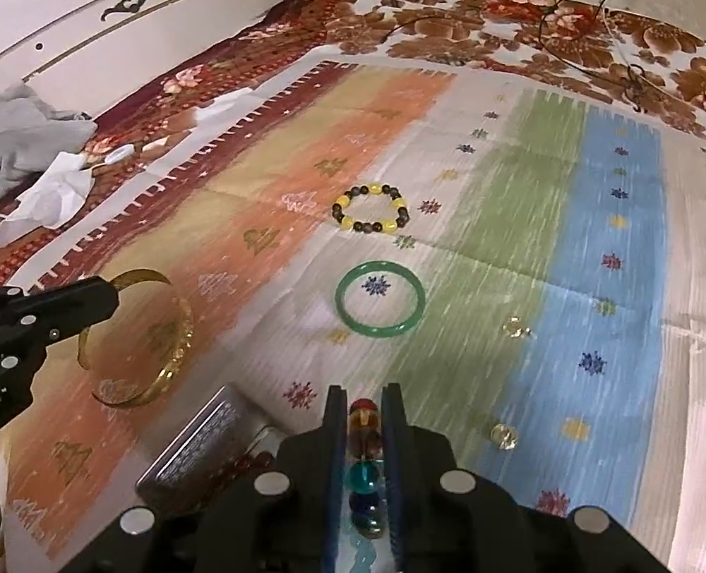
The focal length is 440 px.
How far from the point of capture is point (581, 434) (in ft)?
0.85

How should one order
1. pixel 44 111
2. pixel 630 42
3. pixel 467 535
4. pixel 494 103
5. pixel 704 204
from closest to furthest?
pixel 467 535, pixel 704 204, pixel 494 103, pixel 44 111, pixel 630 42

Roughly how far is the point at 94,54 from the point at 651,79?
1.16 m

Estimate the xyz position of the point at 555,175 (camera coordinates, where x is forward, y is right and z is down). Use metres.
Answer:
(0.453, 0.234, -0.130)

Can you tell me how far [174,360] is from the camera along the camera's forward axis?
0.33 metres

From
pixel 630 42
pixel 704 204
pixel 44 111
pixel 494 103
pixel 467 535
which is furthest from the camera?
pixel 630 42

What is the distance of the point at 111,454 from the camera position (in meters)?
0.28

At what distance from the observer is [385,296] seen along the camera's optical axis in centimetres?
36.4

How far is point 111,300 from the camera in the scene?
179 millimetres

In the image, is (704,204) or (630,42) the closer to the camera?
(704,204)

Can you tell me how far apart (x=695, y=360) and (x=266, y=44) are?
96.5cm

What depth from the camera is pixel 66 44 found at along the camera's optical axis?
0.67 metres

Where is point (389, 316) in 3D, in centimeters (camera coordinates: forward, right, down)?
(35.0, 2.9, 2.4)

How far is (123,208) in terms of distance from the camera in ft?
1.64

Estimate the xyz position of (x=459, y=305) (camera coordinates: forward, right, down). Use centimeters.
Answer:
(35.0, 8.7, 1.6)

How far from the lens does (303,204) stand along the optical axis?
0.46 metres

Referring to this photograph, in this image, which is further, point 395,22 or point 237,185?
point 395,22

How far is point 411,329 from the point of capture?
0.34 metres

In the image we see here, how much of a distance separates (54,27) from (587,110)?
1045mm

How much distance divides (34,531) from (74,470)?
69mm

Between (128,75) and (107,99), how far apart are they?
0.07 metres

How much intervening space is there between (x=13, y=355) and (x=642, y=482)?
352 millimetres

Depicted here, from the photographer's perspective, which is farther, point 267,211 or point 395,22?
point 395,22
